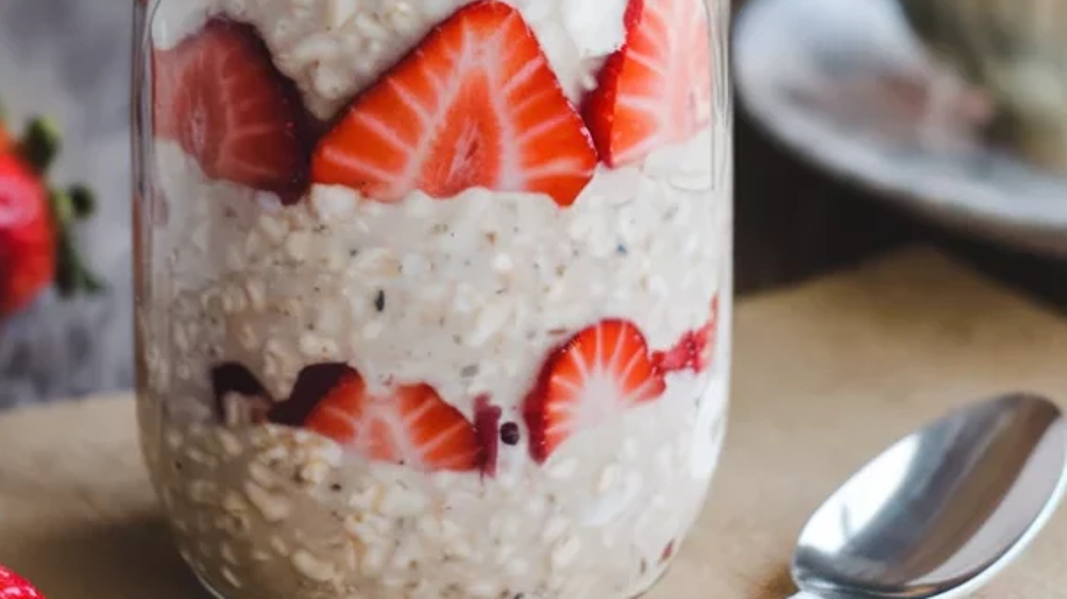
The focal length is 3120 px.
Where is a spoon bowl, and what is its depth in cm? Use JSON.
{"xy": [938, 506], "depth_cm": 39.3}
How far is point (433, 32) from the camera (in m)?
0.345
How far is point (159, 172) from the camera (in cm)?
37.0
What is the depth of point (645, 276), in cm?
36.1
